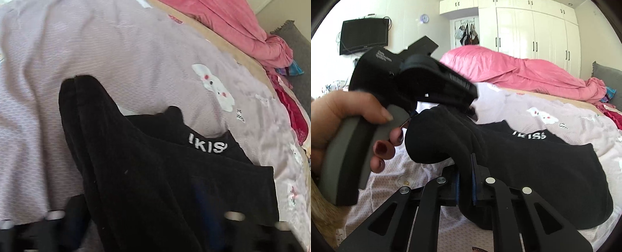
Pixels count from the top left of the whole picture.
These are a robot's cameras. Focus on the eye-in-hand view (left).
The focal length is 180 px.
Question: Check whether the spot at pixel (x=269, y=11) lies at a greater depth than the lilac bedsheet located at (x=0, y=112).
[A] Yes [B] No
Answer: A

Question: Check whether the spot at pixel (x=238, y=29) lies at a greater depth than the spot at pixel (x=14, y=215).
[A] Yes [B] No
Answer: A

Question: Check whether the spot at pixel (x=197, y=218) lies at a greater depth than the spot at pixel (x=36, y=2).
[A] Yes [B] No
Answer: B

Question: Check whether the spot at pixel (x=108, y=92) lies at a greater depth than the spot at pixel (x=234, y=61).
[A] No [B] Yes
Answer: A

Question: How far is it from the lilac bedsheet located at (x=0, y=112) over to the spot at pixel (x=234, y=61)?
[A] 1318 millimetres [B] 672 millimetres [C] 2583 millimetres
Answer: B

